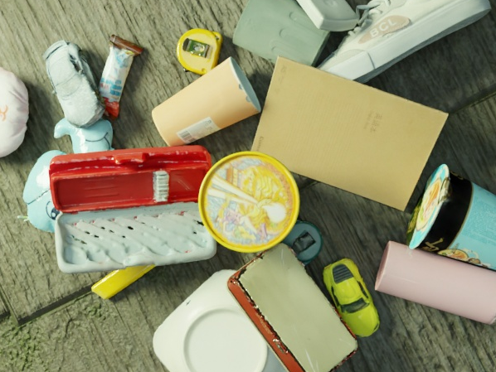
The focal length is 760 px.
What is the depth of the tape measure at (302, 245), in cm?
97.7
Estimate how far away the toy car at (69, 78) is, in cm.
98.0
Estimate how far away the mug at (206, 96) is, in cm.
96.2
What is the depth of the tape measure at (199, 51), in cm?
98.1
